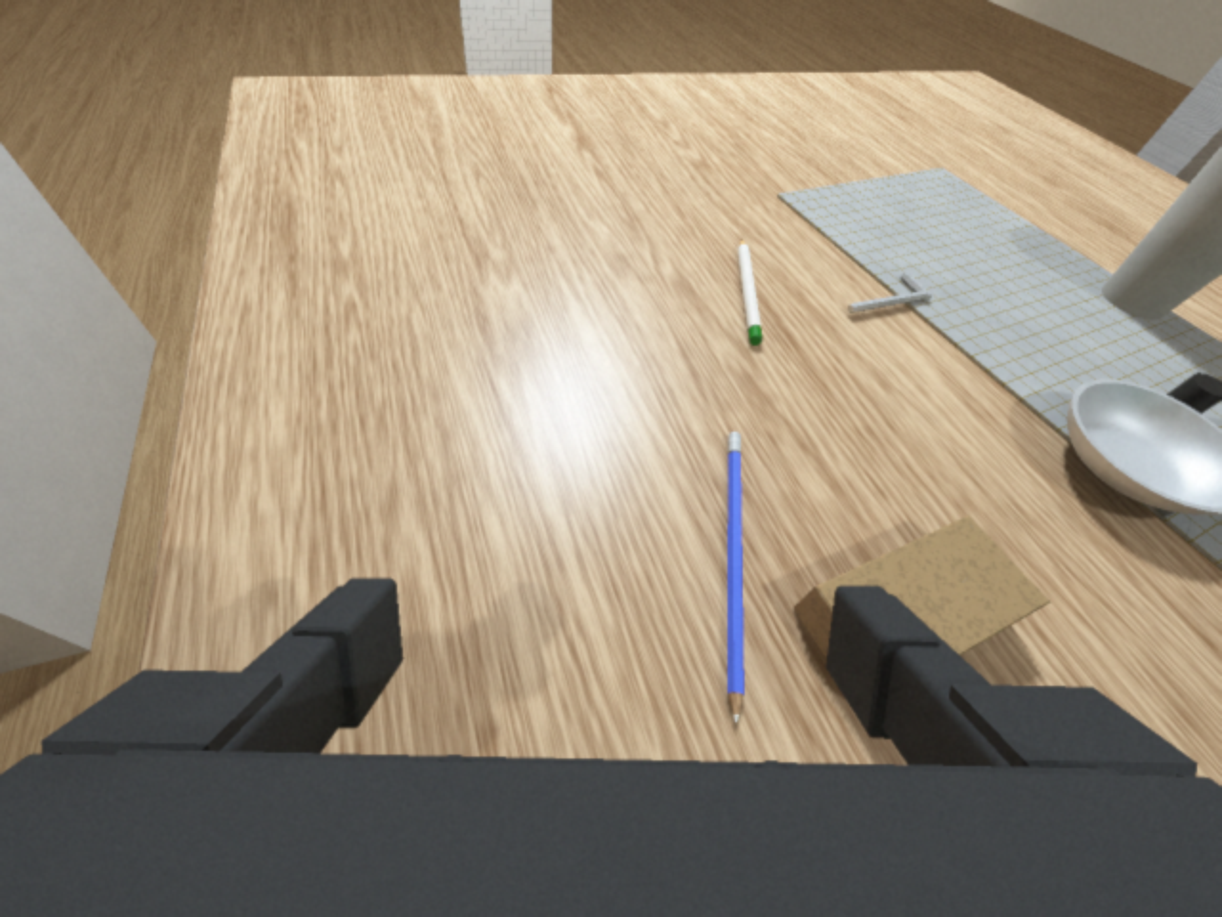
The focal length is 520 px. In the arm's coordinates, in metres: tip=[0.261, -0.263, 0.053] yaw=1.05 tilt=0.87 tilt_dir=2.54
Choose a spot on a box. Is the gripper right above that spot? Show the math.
Box: at (940, 587)
Where the gripper would land if lowered straight down: (583, 721)
Offset right in the image ≈ 0.147 m
Offset up in the image ≈ 0.053 m
Image right, in the arm's axes = (cos(yaw), sin(yaw)) = (cos(1.05), sin(1.05)) = (0.498, 0.867)
Image up, in the arm's axes = (-sin(yaw), cos(yaw)) = (-0.867, 0.498)
Move = offset right × image right + offset up × image up = 0.147 × (0.498, 0.867) + 0.053 × (-0.867, 0.498) = (0.027, 0.154) m
Target = tip + move = (0.261, -0.263) + (0.027, 0.154) = (0.288, -0.109) m
Length of the move = √(0.027² + 0.154²) = 0.156 m
Lined up (within 0.02 m)? 0.156 ≥ 0.02, so no
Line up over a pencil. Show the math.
Pencil: at (736, 577)
Where the gripper would land if lowered straight down: (583, 721)
Offset right in the image ≈ 0.066 m
Offset up in the image ≈ 0.061 m
Image right, in the arm's axes = (cos(yaw), sin(yaw)) = (cos(1.05), sin(1.05)) = (0.498, 0.867)
Image up, in the arm's axes = (-sin(yaw), cos(yaw)) = (-0.867, 0.498)
Move = offset right × image right + offset up × image up = 0.066 × (0.498, 0.867) + 0.061 × (-0.867, 0.498) = (-0.020, 0.088) m
Target = tip + move = (0.261, -0.263) + (-0.020, 0.088) = (0.241, -0.175) m
Length of the move = √((-0.020)² + 0.088²) = 0.090 m
Already lined up (within 0.02 m)? 0.090 ≥ 0.02, so no
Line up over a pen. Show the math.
Pen: at (749, 295)
Where the gripper would land if lowered straight down: (583, 721)
Offset right in the image ≈ 0.101 m
Offset up in the image ≈ 0.272 m
Image right, in the arm's axes = (cos(yaw), sin(yaw)) = (cos(1.05), sin(1.05)) = (0.498, 0.867)
Image up, in the arm's axes = (-sin(yaw), cos(yaw)) = (-0.867, 0.498)
Move = offset right × image right + offset up × image up = 0.101 × (0.498, 0.867) + 0.272 × (-0.867, 0.498) = (-0.186, 0.223) m
Target = tip + move = (0.261, -0.263) + (-0.186, 0.223) = (0.075, -0.040) m
Length of the move = √((-0.186)² + 0.223²) = 0.290 m
Already lined up (within 0.02 m)? 0.290 ≥ 0.02, so no
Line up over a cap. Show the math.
Cap: at (1198, 392)
Where the gripper would land if lowered straight down: (583, 721)
Offset right in the image ≈ 0.361 m
Offset up in the image ≈ 0.190 m
Image right, in the arm's axes = (cos(yaw), sin(yaw)) = (cos(1.05), sin(1.05)) = (0.498, 0.867)
Image up, in the arm's axes = (-sin(yaw), cos(yaw)) = (-0.867, 0.498)
Move = offset right × image right + offset up × image up = 0.361 × (0.498, 0.867) + 0.190 × (-0.867, 0.498) = (0.015, 0.408) m
Target = tip + move = (0.261, -0.263) + (0.015, 0.408) = (0.276, 0.145) m
Length of the move = √(0.015² + 0.408²) = 0.408 m
Already lined up (within 0.02 m)? 0.408 ≥ 0.02, so no
